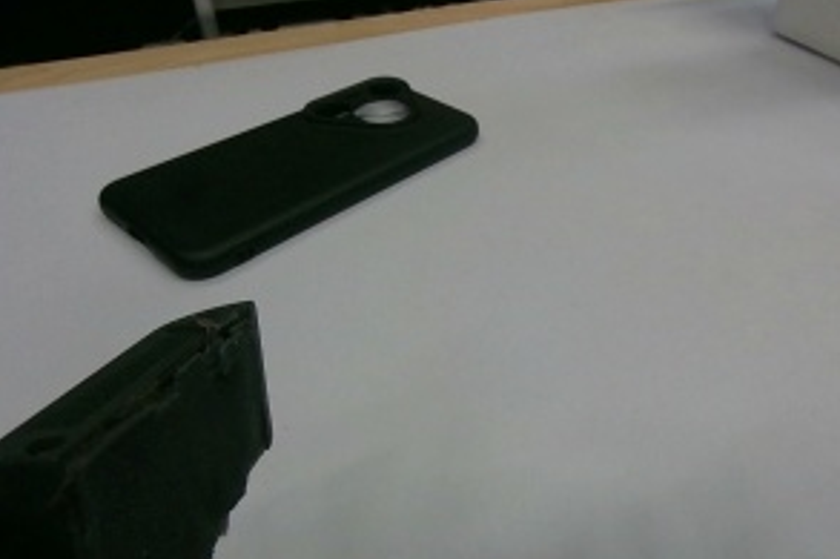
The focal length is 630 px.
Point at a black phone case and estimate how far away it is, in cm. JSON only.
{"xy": [236, 196], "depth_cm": 25.9}
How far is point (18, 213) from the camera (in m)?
0.258
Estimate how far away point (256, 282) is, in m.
0.234
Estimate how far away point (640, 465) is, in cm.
18.4
